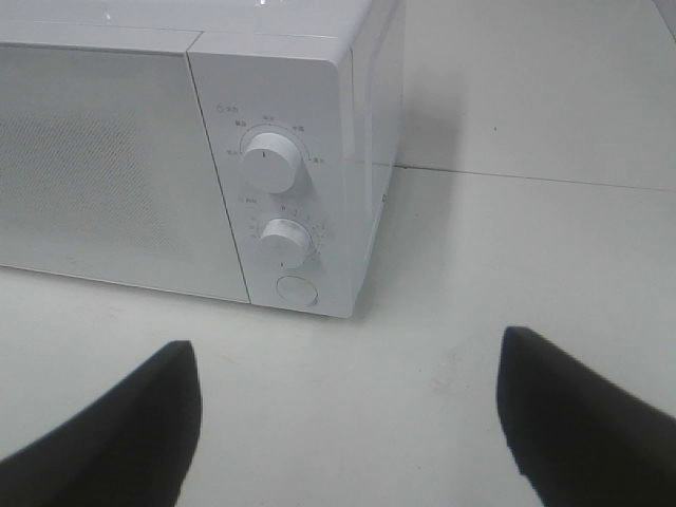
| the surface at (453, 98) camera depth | 0.749 metres. |
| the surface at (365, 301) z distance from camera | 0.487 metres. |
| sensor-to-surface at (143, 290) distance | 0.499 metres. |
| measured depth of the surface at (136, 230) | 0.448 metres. |
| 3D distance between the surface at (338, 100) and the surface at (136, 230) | 0.228 metres. |
